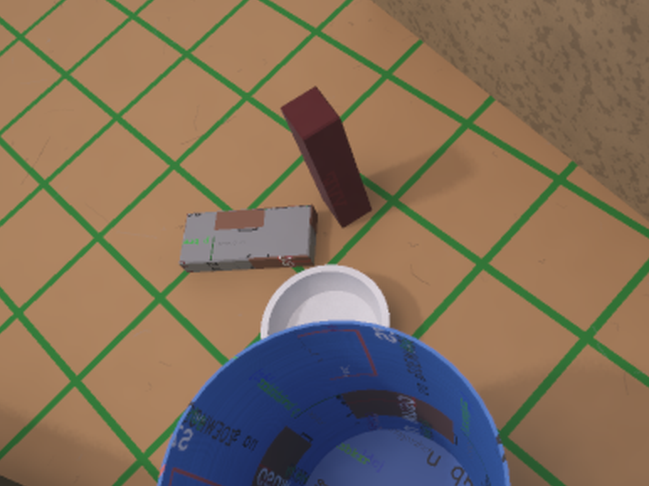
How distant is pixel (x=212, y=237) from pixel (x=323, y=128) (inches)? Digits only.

3.6

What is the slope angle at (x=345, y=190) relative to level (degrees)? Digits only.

90

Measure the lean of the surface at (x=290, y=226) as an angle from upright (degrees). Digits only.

90

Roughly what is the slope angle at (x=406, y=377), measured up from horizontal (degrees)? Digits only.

86

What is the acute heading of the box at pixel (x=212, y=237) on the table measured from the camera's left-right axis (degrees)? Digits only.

4

